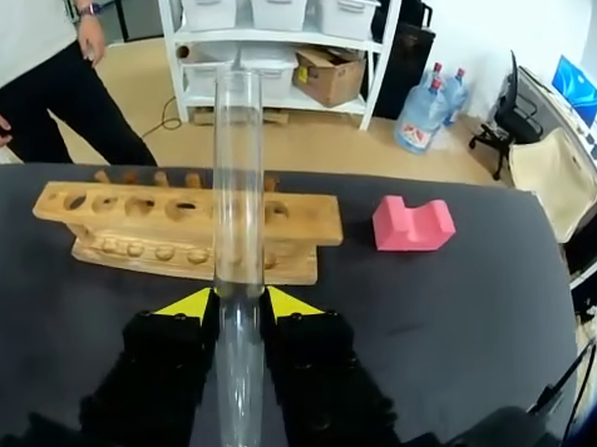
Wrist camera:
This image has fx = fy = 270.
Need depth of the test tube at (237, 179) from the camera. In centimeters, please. approx. 10.5 cm
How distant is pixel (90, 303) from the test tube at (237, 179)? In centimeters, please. approx. 20.7 cm
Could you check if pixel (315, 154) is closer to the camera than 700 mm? no
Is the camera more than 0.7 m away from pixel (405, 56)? yes
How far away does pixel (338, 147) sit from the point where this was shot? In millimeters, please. approx. 1464 mm
